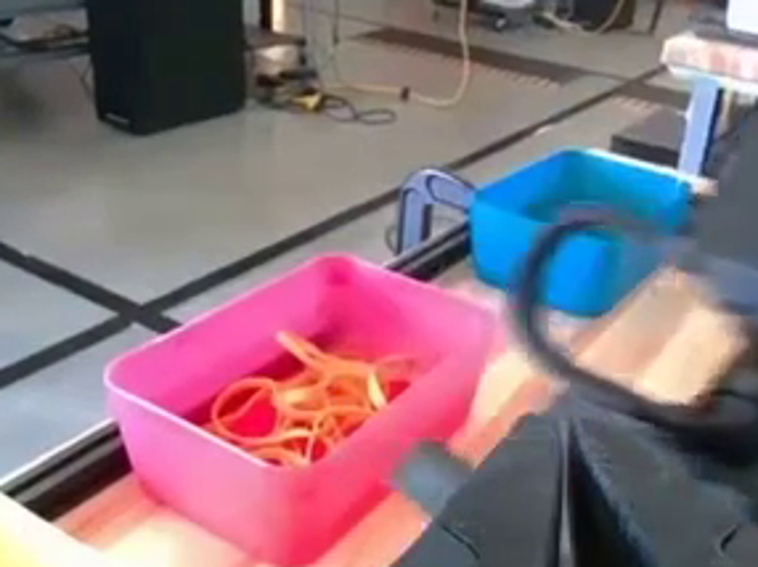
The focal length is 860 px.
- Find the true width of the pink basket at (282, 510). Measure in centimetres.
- approx. 20.2 cm
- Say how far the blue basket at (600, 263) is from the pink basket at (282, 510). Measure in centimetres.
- approx. 31.8 cm
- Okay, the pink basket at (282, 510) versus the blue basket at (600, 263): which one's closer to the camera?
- the pink basket
